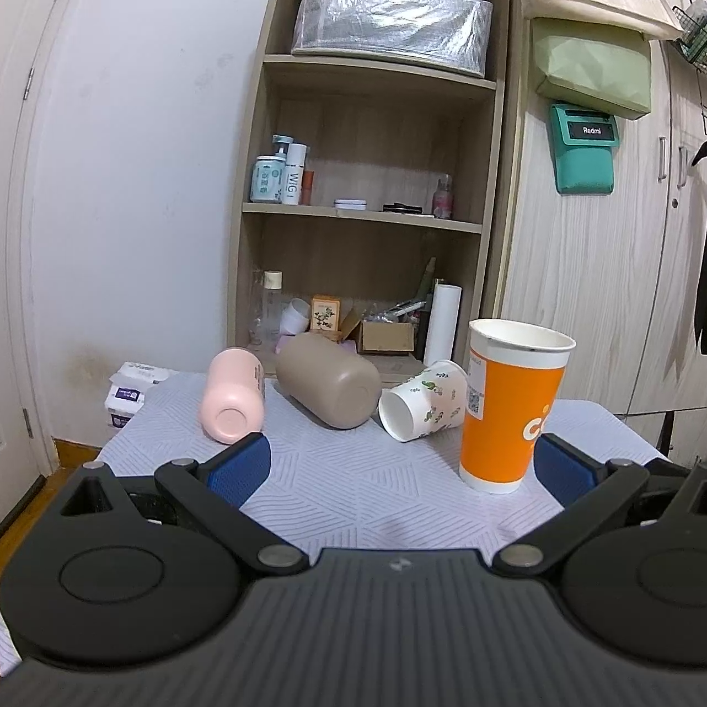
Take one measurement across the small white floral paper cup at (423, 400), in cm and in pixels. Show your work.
Actual size ≈ 5.8 cm
Edge pixels: (416, 375), (433, 432)
Apparent size = √((433 - 416)² + (432 - 375)²) = 59 px
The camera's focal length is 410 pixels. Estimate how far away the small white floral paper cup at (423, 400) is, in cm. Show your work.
Distance from the camera = focal length · actual size / apparent size = 410 · 5.8 / 59 = 40.3 cm
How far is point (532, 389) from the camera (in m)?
0.289
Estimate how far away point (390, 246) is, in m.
1.016
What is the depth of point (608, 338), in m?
0.788
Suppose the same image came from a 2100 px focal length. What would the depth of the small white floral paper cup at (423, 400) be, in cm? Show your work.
Distance from the camera = focal length · actual size / apparent size = 2100 · 5.8 / 59 = 206.4 cm
